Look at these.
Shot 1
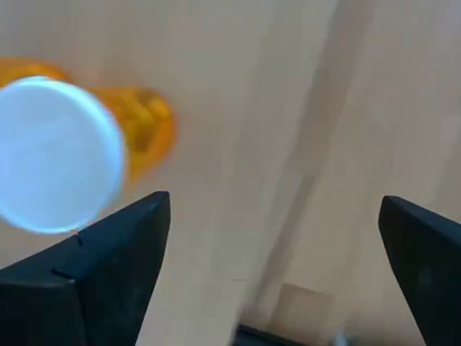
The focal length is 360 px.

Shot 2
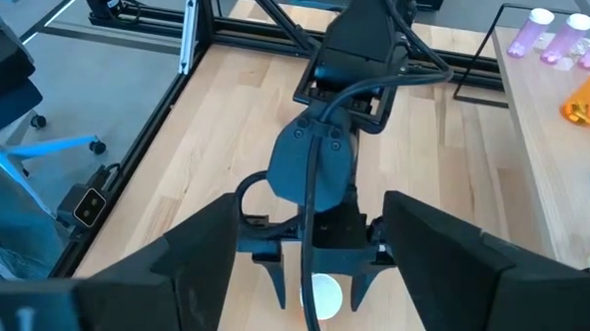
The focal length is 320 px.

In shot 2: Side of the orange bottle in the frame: right.
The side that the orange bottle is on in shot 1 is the left.
